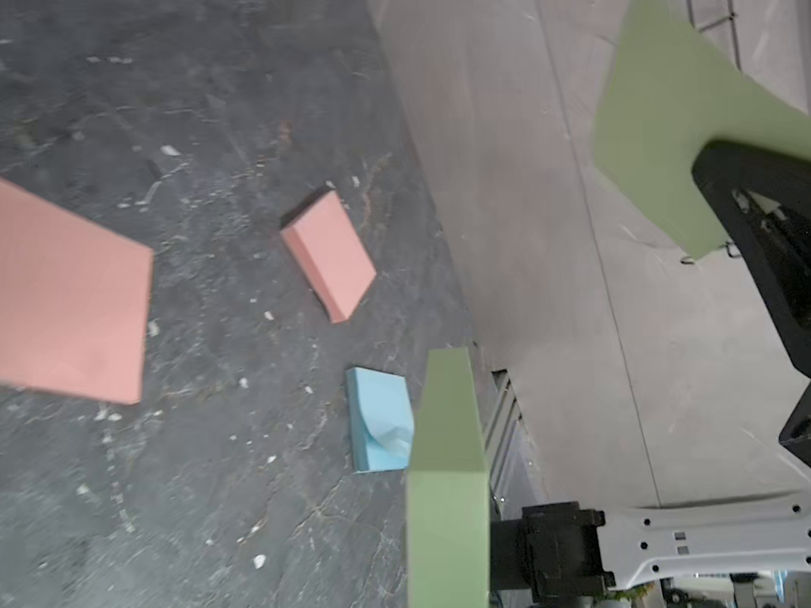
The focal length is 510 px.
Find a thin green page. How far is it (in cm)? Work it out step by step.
Pixel: (678, 100)
Endpoints: (631, 201), (739, 71)
Apparent span = √((739 - 631)² + (201 - 71)²) = 169 px
Real span ≈ 5.3 cm
Depth = focal length · real span / apparent span = 510 · 5.3 / 169 = 16.0 cm
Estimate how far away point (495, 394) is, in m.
0.726
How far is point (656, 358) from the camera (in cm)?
72.0
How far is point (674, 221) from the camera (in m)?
0.185
